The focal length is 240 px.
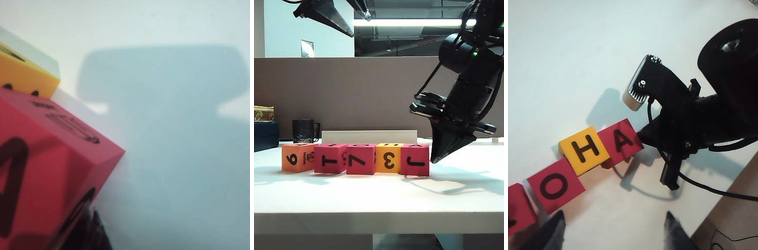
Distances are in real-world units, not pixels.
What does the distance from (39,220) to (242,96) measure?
0.10 m

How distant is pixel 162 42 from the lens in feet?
0.39

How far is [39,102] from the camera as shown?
104 millimetres

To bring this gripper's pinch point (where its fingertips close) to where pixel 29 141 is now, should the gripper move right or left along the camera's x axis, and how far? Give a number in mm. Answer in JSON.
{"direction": "left", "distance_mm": 18}

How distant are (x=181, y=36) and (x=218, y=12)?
0.063 feet

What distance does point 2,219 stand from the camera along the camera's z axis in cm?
7.7

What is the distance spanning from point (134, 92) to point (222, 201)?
0.216 ft

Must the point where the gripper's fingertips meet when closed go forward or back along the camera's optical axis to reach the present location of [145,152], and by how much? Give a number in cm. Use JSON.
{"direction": "forward", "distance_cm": 2.3}

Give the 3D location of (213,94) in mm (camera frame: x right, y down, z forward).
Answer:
(41, -14, 113)

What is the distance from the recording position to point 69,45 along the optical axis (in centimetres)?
12.7

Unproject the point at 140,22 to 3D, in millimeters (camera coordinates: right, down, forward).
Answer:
(8, -52, 120)

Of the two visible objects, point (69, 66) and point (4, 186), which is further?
point (69, 66)

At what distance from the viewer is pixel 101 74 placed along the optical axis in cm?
12.4

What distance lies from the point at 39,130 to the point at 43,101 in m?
0.04

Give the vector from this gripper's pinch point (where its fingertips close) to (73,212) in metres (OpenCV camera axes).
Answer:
(-0.005, -0.005, -0.011)

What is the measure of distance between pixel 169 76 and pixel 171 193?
2.24 inches

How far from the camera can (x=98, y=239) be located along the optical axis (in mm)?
79

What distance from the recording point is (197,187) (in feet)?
0.37

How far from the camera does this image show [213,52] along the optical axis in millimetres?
113

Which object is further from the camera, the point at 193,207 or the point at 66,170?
the point at 193,207

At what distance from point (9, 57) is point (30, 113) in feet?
0.08

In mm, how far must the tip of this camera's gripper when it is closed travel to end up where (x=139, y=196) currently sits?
31

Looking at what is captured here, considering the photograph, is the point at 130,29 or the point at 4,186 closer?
the point at 4,186

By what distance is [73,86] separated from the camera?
126mm

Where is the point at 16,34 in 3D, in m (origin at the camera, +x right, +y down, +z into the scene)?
(-0.062, -0.052, 0.133)
